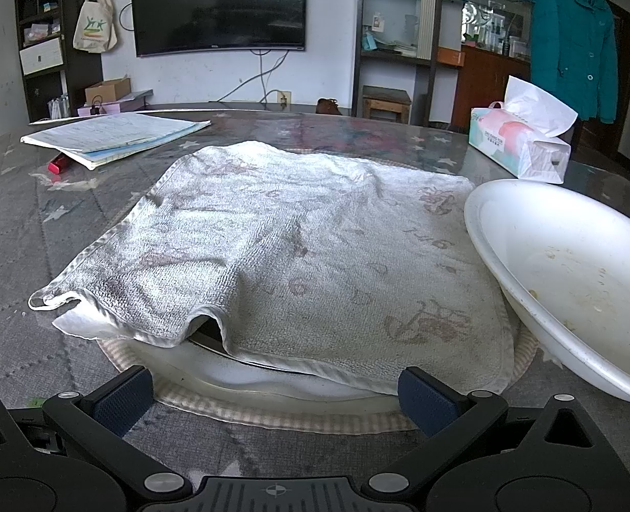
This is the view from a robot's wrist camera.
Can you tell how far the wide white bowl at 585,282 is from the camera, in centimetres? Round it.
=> 24 cm
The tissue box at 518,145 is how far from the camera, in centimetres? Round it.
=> 40 cm
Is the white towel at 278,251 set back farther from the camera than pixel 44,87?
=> no
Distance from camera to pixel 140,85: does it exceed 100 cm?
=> yes
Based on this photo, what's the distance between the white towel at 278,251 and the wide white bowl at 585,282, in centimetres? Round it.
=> 23 cm
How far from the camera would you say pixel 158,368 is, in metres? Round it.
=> 0.16 m
